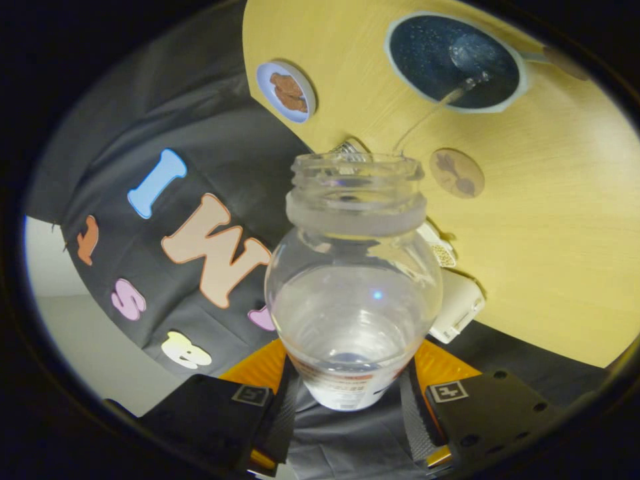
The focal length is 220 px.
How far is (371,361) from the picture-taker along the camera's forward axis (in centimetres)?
6.7

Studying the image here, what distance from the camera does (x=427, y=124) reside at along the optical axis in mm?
223

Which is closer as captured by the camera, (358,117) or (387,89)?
(387,89)

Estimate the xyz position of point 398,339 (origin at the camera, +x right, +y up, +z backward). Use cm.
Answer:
(2.7, -4.0, -6.7)

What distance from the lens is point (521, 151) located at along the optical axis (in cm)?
13.4

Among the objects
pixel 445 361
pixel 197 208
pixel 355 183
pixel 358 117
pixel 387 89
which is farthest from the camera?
pixel 197 208

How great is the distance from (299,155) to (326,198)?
2.419 feet

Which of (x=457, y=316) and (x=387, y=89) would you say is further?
(x=457, y=316)

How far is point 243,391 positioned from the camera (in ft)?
0.21

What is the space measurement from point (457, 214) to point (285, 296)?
0.36 meters

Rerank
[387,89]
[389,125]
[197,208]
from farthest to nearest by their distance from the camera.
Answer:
[197,208], [389,125], [387,89]

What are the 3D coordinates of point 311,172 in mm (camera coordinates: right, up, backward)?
(-3, 24, -65)

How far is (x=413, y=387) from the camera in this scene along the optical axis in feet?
0.22

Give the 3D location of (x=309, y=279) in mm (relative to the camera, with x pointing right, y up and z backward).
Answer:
(-4, -15, -72)

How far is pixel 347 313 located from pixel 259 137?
80.2cm

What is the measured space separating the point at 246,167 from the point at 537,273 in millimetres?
861

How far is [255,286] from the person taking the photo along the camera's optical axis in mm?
758

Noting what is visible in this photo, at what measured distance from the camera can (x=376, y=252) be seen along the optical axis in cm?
6.7

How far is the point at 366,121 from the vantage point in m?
0.32

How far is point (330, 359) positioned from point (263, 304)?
76.8cm

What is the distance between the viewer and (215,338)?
76.4cm

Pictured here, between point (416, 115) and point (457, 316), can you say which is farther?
point (457, 316)
